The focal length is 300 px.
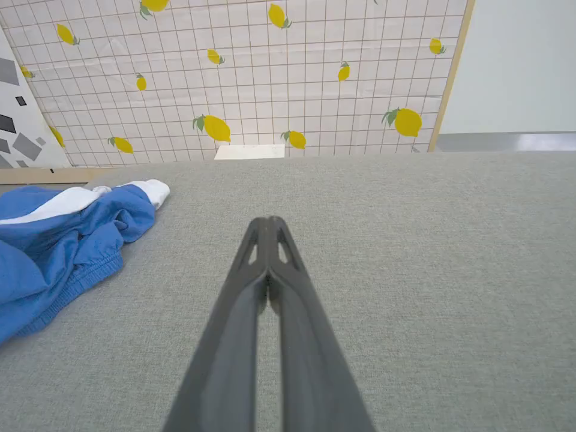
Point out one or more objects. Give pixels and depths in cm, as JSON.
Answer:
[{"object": "garment", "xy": [24, 257], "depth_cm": 21.1}]

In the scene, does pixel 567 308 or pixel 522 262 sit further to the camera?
pixel 522 262

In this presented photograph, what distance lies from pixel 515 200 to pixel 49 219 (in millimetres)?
482

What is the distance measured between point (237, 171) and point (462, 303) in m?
0.309

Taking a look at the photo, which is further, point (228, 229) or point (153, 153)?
point (153, 153)

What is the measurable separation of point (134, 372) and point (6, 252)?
13.6 centimetres

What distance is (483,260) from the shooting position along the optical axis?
11.07 inches

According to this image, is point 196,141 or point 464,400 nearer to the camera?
point 464,400

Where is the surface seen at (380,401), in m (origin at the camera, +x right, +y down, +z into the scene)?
(0.059, 0.119, 0.196)

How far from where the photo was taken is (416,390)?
7.90 inches

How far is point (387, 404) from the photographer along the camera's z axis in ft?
0.639

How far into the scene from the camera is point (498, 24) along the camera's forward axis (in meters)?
0.902

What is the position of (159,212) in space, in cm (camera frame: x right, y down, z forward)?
(-15.9, -0.4, 34.7)

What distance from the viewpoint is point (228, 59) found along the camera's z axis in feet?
2.611

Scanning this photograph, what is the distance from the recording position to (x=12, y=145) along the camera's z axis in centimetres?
94.3

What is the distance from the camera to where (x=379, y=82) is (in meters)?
0.846

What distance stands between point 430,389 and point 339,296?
8.6cm

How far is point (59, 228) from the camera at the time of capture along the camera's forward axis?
255 millimetres
